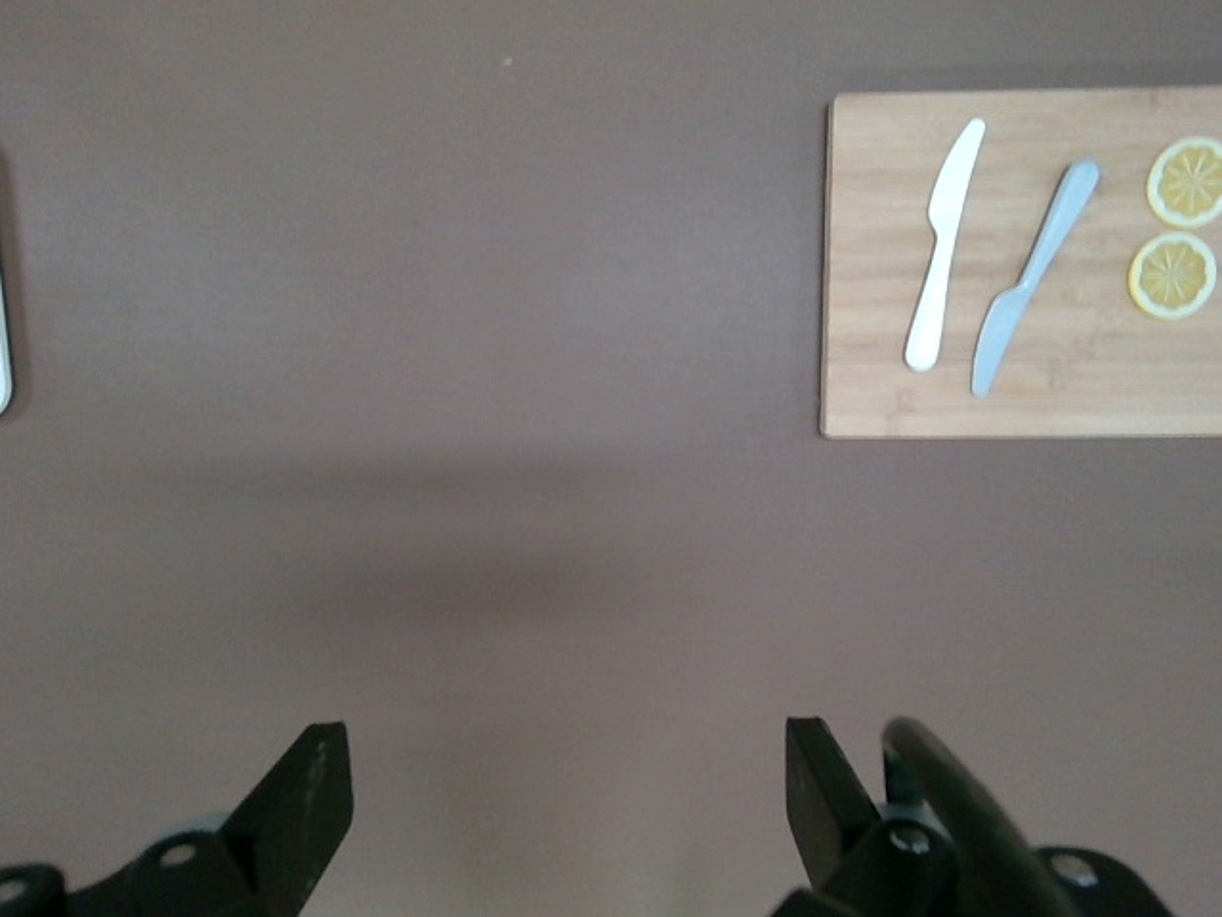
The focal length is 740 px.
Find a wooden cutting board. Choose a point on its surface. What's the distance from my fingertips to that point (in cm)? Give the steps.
Where the fingertips would meet: at (566, 730), depth ≈ 16.4 cm
Wooden cutting board: at (1093, 367), depth ≈ 52.3 cm
Forward = object depth - fingertip depth = 52.3 - 16.4 = 35.9 cm
Right of the fingertips ≈ 35.2 cm
Down from the fingertips ≈ -12.7 cm
Straight-line distance = sqrt(forward^2 + right^2 + down^2) = sqrt(35.9^2 + 35.2^2 + (-12.7)^2) = 51.9 cm
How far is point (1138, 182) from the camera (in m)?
0.503
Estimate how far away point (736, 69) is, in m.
0.519
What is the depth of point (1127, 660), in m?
0.563
